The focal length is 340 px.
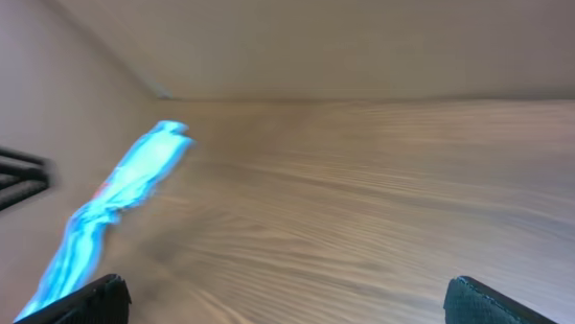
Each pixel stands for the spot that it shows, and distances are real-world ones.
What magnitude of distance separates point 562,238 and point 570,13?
0.205 meters

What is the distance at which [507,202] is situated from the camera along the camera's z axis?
13.71 inches

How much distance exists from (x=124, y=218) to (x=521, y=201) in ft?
2.281

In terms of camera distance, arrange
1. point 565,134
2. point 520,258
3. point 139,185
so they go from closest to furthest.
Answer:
point 520,258, point 565,134, point 139,185

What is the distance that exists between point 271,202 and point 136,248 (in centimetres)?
29.6

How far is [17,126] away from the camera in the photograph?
2.538 ft

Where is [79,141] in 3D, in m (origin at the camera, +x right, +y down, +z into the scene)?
(-0.537, -0.053, 0.871)

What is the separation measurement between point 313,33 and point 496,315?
45.5 cm

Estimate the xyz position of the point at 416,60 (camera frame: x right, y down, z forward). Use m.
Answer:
(0.164, -0.130, 0.434)

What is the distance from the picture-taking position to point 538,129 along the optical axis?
0.380 meters

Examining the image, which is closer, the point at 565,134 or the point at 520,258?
the point at 520,258

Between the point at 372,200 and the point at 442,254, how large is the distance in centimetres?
11.0

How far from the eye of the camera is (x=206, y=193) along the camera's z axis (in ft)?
2.038

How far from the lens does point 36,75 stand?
786mm

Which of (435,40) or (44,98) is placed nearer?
(435,40)

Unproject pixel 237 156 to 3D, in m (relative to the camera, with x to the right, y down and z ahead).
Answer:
(-0.094, -0.011, 0.646)

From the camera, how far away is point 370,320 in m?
0.344

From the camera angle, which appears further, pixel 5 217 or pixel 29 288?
pixel 5 217

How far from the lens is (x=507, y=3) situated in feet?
1.065

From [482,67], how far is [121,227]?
2.275 feet

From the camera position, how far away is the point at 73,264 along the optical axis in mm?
673

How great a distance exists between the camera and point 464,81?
0.428 meters

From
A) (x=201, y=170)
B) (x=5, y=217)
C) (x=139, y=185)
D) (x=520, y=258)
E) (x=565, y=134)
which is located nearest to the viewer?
(x=520, y=258)
